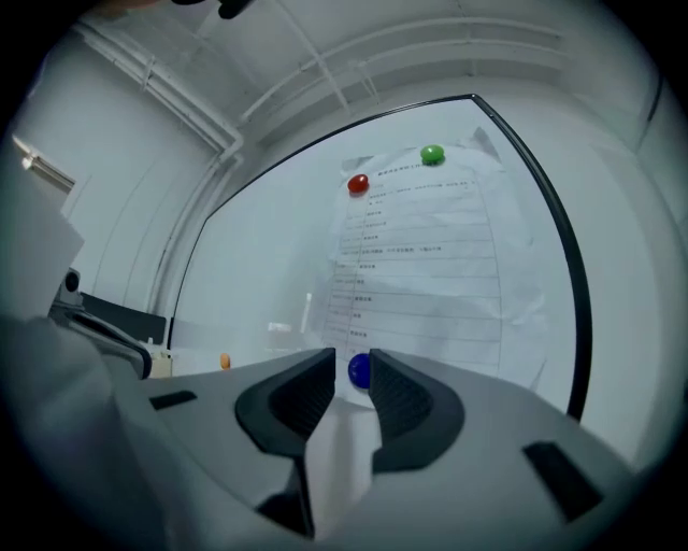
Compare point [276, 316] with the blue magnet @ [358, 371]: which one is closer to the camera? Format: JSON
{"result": "blue magnet @ [358, 371]"}
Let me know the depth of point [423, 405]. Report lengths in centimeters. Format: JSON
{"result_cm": 5.7}
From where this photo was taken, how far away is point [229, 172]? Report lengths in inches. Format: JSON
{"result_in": 57.4}
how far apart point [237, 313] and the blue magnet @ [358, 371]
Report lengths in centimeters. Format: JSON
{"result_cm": 24.3}
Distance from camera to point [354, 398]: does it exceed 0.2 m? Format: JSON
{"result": false}
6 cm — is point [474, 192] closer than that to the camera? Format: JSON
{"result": false}
